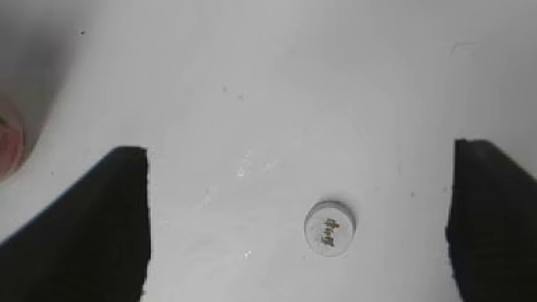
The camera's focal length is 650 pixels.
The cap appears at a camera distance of 38.7 cm.
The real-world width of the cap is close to 3.0 cm.
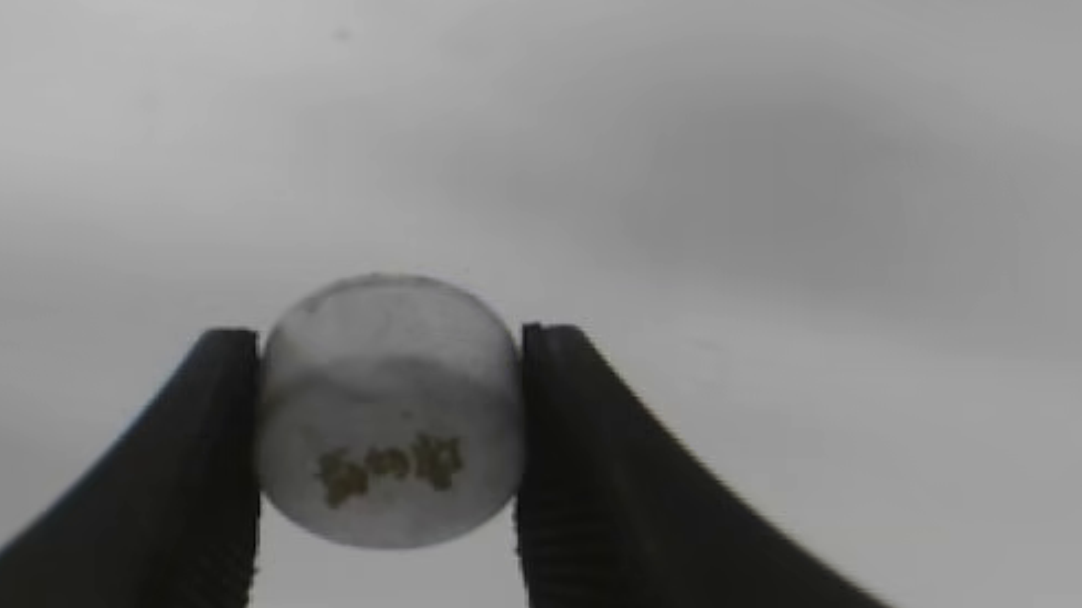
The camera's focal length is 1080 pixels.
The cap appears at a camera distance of 10.7 cm.
